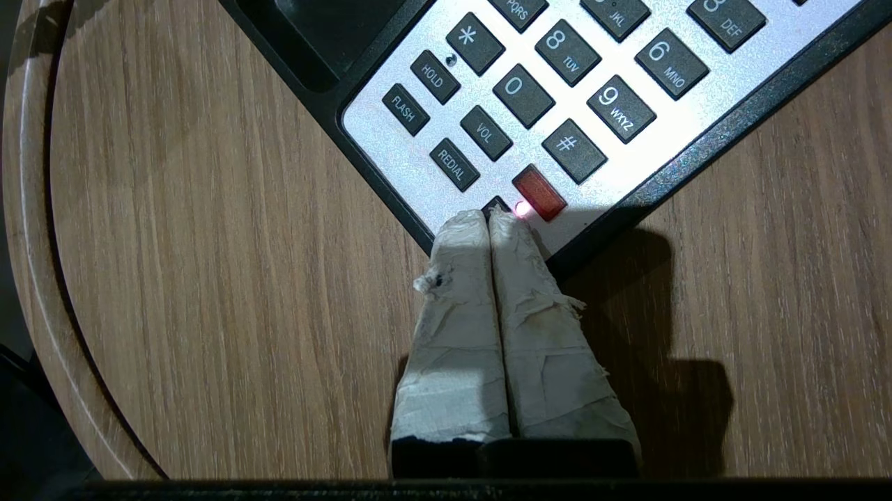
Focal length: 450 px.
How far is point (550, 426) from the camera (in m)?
0.07
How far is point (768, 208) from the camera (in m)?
0.14
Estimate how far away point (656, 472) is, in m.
0.15
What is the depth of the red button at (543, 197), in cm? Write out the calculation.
Physical size ≈ 1.5 cm
Opposite edges: (521, 172), (557, 213)
Apparent size = sqrt((557 - 521)^2 + (213 - 172)^2) = 55 px
Depth = focal length * physical size / apparent size = 450 * 1.5 / 55 = 12.3 cm
